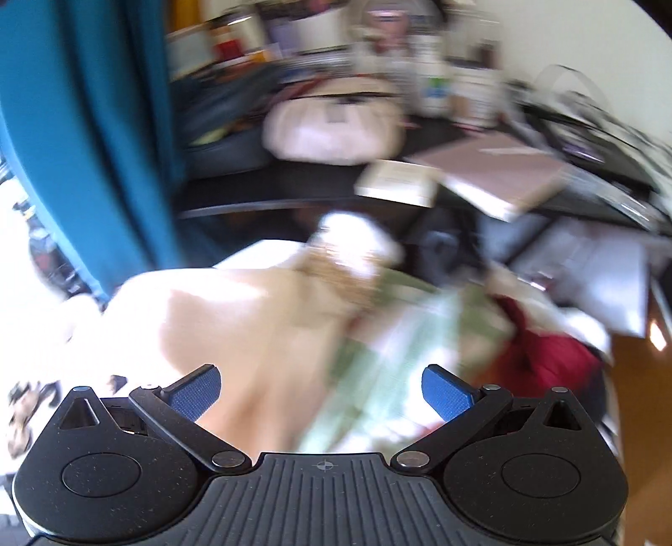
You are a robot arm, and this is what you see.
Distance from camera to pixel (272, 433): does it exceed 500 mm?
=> No.
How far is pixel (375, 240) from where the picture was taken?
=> Roughly 345 mm.
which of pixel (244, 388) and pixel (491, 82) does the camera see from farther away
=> Pixel (491, 82).
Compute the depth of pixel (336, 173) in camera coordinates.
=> Roughly 458 mm.
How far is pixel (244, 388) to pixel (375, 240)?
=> Roughly 211 mm.
